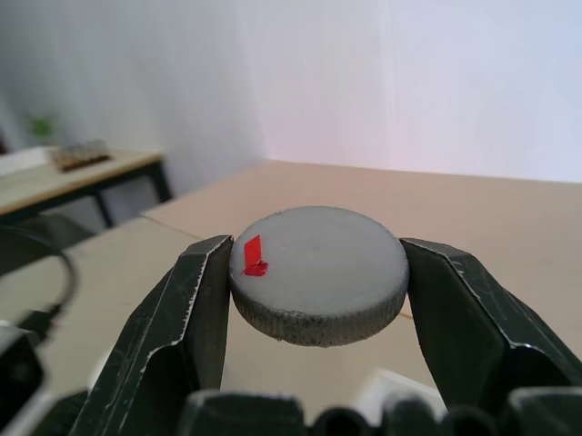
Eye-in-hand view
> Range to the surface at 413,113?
689mm
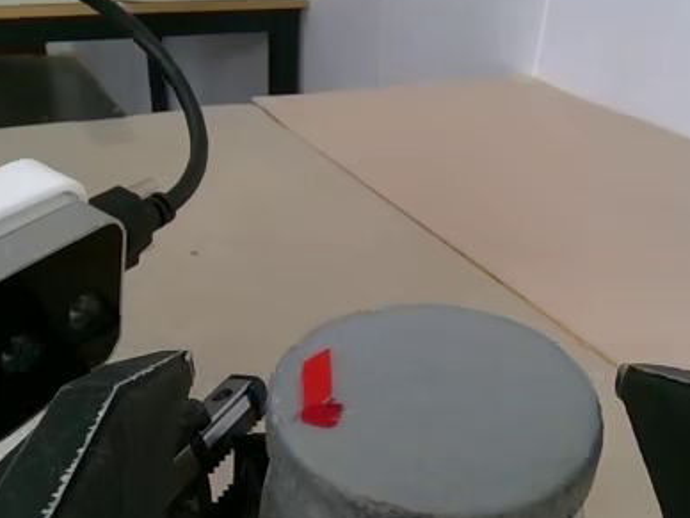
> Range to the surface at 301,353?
103mm
